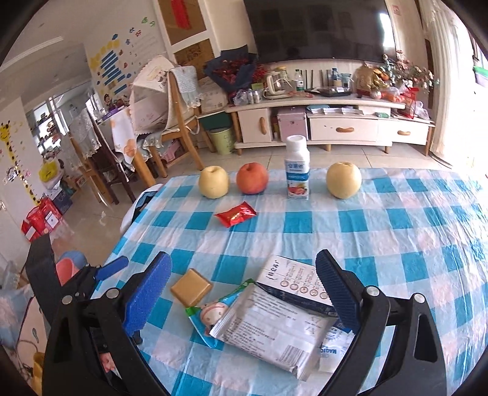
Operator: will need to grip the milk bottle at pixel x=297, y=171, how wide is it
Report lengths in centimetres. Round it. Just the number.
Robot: 5
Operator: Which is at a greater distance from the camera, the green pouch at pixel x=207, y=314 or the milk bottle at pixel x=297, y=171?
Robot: milk bottle
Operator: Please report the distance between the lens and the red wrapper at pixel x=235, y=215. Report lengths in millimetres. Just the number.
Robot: 375
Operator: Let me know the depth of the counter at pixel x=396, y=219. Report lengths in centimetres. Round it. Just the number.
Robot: 29
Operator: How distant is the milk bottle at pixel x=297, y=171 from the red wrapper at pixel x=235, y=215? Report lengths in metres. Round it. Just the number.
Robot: 0.15
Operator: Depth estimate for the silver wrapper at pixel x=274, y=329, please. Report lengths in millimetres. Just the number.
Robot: 196
